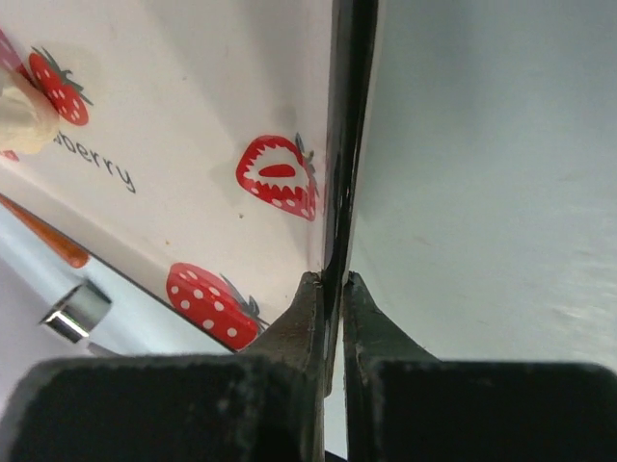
Taking depth into account, what's the distance between the spot at (x=434, y=164) and the spot at (x=31, y=246)?
A) 1077 millimeters
B) 502 millimeters
B) 502 millimeters
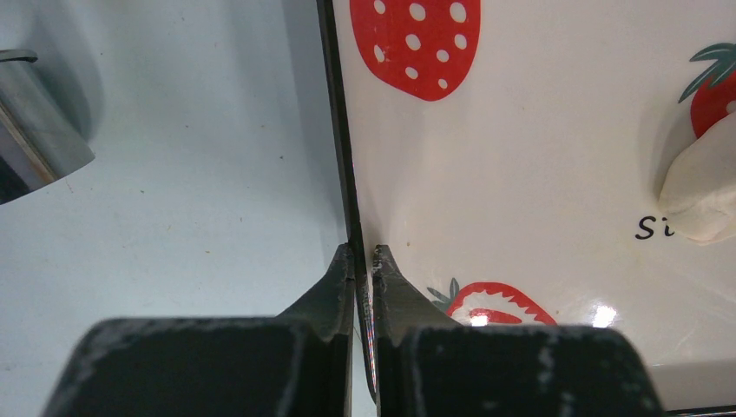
Taking depth into account, what's the distance between the spot at (x=583, y=221) and the spot at (x=134, y=192)?
A) 187 millimeters
B) 122 millimeters
C) 79 millimeters
A) 187 millimeters
